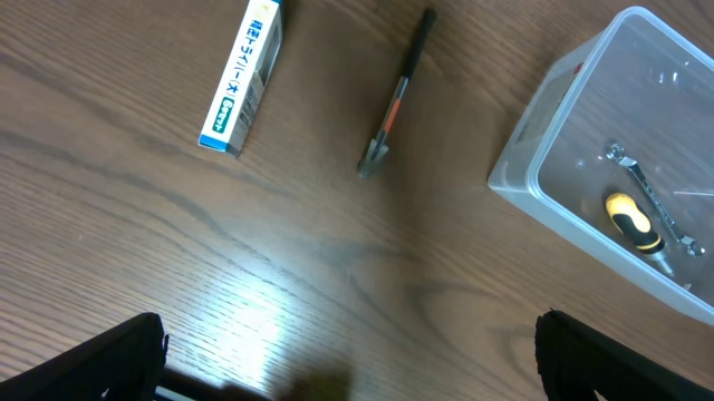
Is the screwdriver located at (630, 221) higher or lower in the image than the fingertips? Higher
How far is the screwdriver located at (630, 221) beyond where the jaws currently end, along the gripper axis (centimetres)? Roughly 26.5 cm
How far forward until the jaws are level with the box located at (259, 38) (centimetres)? Roughly 23.4 cm
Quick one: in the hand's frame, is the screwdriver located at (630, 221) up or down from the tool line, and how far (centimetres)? 11.6 cm down
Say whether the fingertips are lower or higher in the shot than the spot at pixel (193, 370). Higher
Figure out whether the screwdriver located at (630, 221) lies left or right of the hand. Right
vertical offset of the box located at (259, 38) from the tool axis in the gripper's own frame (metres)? 0.063 m up
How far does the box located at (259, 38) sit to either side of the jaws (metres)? 0.077 m left
